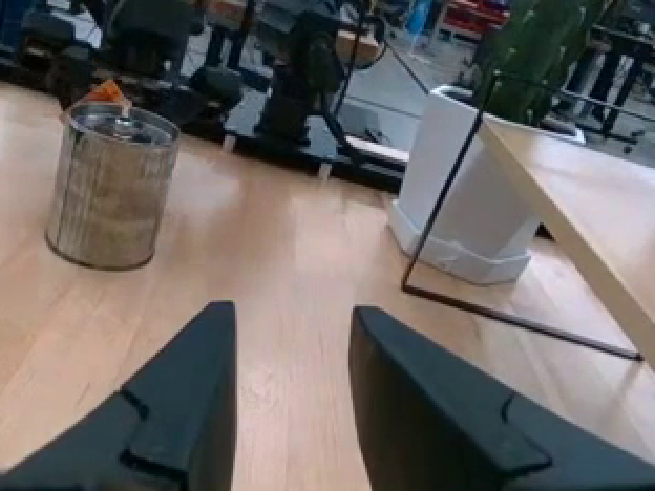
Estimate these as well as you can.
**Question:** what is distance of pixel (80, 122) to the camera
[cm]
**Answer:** 41.8 cm.

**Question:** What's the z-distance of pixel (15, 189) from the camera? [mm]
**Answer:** Roughly 488 mm.

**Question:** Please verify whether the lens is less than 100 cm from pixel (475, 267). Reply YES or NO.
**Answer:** YES

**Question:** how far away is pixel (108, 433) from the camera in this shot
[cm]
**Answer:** It's roughly 6.3 cm from the lens.

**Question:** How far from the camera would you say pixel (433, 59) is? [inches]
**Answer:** 157.6 in.

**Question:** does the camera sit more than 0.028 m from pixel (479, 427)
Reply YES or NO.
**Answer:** YES

